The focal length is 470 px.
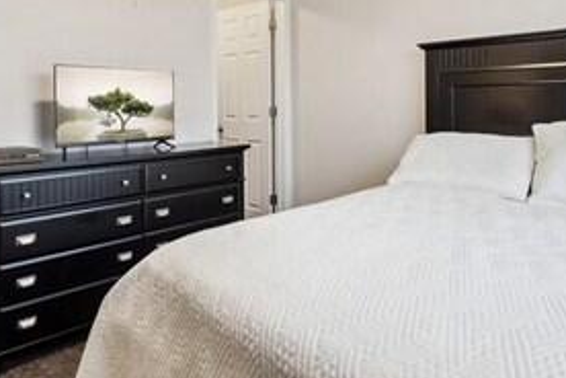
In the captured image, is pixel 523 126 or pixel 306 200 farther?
pixel 306 200

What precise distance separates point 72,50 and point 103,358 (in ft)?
6.01

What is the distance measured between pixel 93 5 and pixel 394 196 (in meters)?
2.05

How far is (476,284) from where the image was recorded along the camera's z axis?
1199mm

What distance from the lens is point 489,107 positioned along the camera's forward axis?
2766 mm

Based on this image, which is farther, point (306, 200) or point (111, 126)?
point (306, 200)

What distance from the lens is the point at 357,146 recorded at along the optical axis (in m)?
3.60

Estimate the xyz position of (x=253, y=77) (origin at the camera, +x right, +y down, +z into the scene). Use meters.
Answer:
(-0.28, -1.06, 4.20)

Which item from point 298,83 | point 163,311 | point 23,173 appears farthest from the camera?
point 298,83

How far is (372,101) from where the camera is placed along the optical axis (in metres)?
3.46

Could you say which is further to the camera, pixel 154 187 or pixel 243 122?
pixel 243 122

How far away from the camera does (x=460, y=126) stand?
9.51ft

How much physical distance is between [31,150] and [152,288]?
1394 mm

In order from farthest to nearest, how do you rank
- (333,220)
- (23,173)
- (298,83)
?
1. (298,83)
2. (23,173)
3. (333,220)

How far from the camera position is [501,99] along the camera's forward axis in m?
2.71

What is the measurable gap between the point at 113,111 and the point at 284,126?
5.56 ft

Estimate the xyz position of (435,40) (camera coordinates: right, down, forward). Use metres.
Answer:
(1.02, -1.01, 3.02)

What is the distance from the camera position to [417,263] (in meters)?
1.33

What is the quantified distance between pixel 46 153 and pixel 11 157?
351mm

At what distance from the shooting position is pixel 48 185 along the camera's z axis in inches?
86.9

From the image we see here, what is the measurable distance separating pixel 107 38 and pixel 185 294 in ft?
6.81

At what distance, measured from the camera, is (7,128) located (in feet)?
7.95

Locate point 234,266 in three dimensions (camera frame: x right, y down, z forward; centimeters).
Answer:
(-13, 18, 132)
